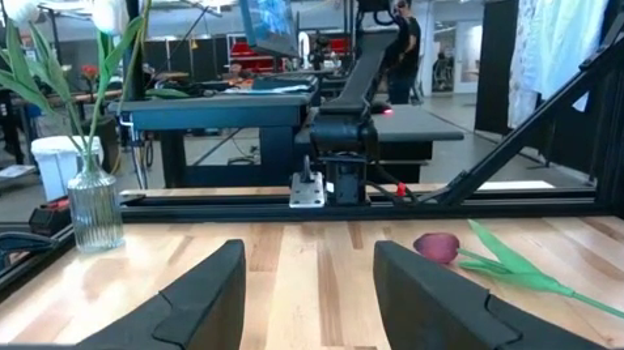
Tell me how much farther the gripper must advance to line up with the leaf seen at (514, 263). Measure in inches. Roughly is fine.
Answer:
10in
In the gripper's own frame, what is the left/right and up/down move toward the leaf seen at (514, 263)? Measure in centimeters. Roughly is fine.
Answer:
Right by 22cm / down by 16cm
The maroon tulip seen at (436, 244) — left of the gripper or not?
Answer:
No
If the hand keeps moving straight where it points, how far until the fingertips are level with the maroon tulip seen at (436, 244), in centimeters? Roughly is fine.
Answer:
31cm
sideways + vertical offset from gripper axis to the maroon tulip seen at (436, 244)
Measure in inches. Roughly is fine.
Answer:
Right by 7in / down by 6in
